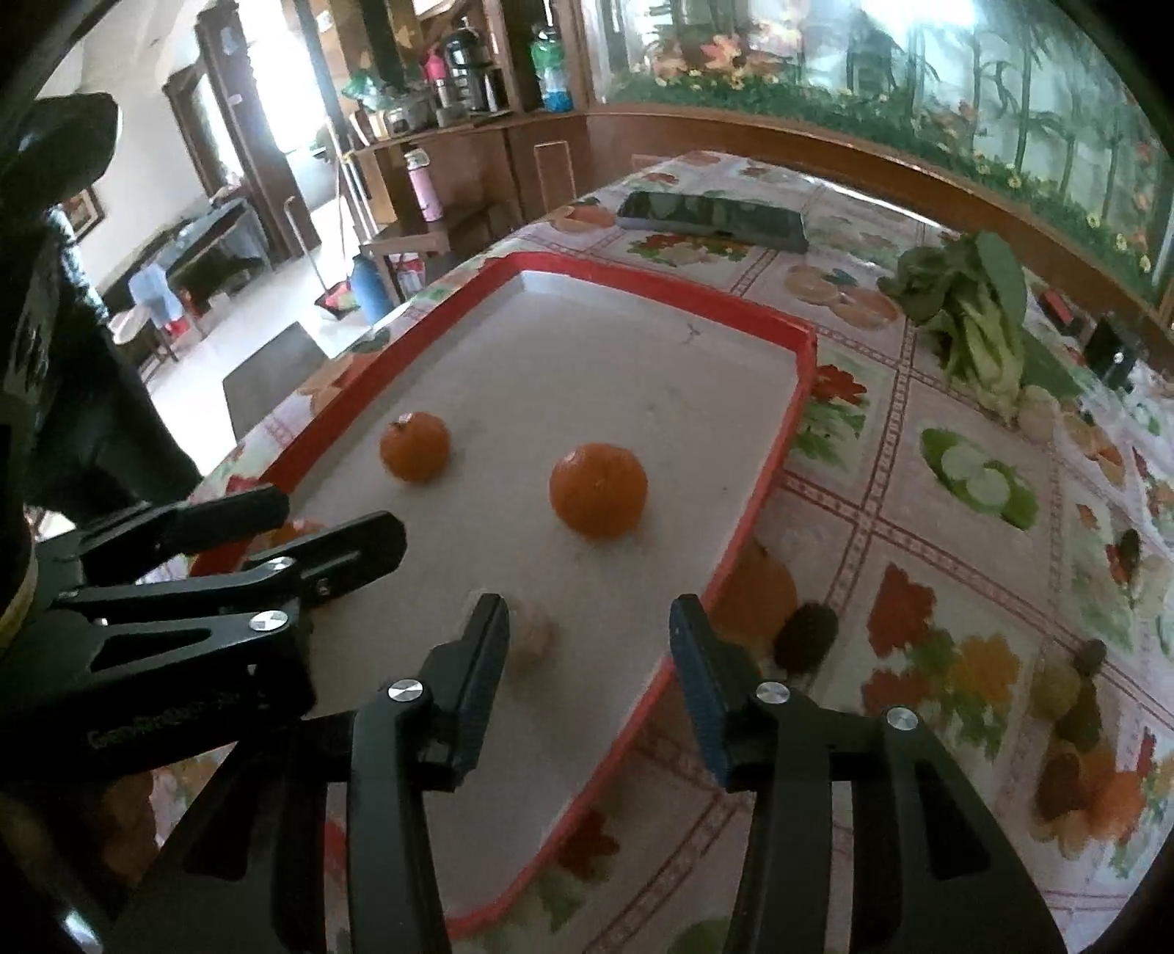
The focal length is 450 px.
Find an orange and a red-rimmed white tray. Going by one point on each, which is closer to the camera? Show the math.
Orange: pixel (601, 481), depth ≈ 15.8 cm
Red-rimmed white tray: pixel (548, 356), depth ≈ 24.3 cm
Depths: 15.8 < 24.3
Answer: orange
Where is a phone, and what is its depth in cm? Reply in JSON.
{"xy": [711, 216], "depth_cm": 32.3}
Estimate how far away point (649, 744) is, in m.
0.13
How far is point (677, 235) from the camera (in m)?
0.32
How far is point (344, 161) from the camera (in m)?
1.32
